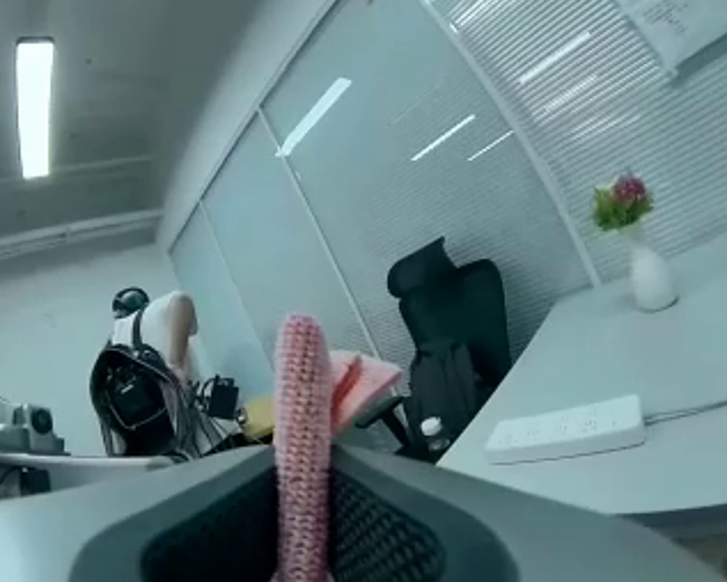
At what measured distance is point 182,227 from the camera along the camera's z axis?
10.103 ft

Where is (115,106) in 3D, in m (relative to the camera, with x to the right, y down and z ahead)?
(-2.302, -1.778, 2.529)

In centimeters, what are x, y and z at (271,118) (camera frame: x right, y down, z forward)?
(-54.5, -107.8, 194.9)

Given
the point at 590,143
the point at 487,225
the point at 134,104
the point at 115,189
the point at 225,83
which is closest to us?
the point at 590,143

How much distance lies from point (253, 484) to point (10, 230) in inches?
165.41

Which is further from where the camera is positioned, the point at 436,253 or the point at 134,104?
the point at 134,104

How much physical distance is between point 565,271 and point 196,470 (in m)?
1.39

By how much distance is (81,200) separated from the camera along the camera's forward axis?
2.92 meters

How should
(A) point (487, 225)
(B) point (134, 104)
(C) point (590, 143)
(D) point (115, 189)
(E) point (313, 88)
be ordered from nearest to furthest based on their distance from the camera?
(C) point (590, 143), (A) point (487, 225), (E) point (313, 88), (B) point (134, 104), (D) point (115, 189)

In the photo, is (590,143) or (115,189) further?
(115,189)

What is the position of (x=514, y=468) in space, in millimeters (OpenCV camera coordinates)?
(229, 260, 475)

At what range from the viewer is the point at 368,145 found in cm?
160.0

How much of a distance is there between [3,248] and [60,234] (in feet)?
1.89

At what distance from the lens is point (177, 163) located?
9.230 feet

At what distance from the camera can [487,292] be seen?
1.28 meters

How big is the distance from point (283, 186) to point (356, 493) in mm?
2151

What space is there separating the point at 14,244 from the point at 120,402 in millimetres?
2779

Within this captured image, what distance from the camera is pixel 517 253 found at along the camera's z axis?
1.32m

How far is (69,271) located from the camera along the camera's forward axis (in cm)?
288.7

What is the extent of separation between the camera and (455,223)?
1.46 metres

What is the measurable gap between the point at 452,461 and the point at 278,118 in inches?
79.14

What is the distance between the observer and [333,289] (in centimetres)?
201.1
